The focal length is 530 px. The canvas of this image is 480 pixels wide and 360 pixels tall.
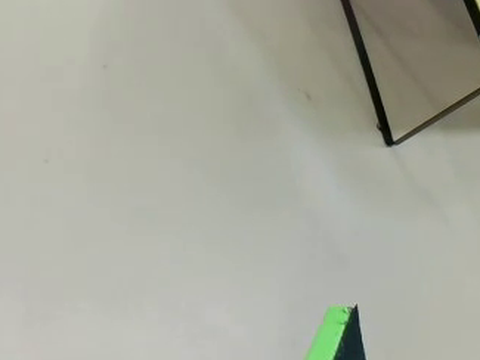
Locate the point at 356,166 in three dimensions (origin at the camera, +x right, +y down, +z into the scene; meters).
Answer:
(0.118, -0.014, 0.530)

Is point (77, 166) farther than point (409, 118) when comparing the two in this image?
No

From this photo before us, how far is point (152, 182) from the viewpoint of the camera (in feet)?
1.443

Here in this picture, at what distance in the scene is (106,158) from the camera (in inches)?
16.99

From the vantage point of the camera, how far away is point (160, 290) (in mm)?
412

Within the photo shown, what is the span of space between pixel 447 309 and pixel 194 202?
286 mm

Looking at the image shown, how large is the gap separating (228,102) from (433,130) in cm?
25.1

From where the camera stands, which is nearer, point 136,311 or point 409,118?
point 136,311

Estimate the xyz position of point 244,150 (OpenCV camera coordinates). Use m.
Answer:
(0.004, -0.028, 0.487)

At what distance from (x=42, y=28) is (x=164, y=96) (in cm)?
12.6

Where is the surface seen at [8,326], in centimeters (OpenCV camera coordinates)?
(-16.2, 10.0, 33.7)

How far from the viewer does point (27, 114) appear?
40.2 cm

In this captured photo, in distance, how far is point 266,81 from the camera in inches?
20.47

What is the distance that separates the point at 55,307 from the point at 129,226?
0.295ft

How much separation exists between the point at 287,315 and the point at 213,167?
144 mm

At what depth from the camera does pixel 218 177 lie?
46.6cm

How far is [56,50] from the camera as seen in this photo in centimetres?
43.3

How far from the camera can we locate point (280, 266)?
1.513 feet

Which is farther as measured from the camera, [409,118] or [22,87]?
[409,118]

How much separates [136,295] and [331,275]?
181 mm

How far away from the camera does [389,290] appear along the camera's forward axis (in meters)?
0.496
